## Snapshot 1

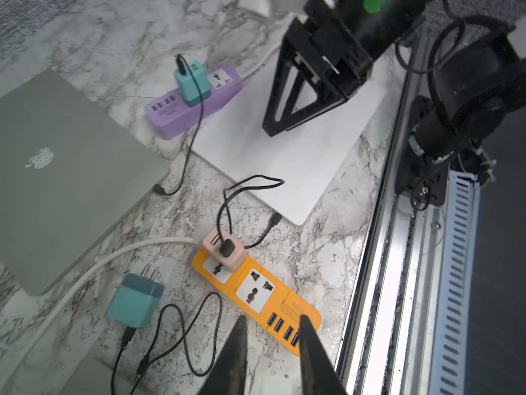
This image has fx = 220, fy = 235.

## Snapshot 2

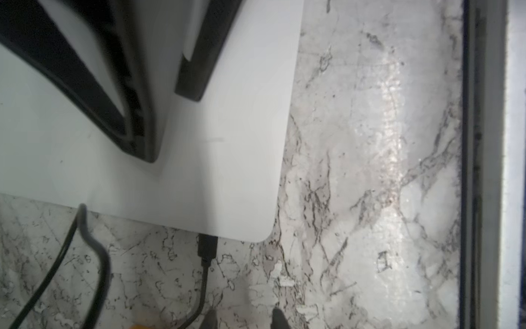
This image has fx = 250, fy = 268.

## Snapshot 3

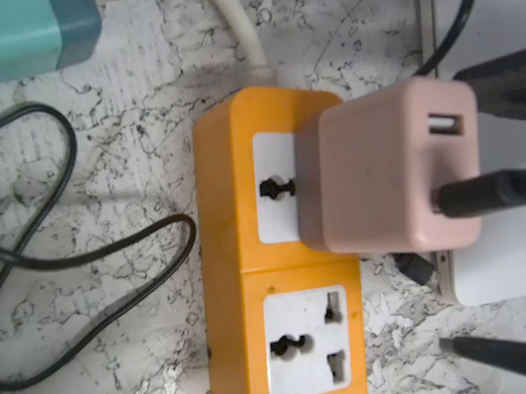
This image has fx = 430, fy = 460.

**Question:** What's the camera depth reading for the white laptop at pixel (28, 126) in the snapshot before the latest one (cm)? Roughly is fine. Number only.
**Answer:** 12

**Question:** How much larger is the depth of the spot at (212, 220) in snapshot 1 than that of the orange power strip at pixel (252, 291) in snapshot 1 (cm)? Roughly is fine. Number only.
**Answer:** 6

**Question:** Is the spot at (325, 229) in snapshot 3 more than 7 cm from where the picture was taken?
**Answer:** Yes

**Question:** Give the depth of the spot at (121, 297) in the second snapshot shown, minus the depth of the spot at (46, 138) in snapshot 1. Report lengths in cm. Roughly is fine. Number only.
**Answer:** -19

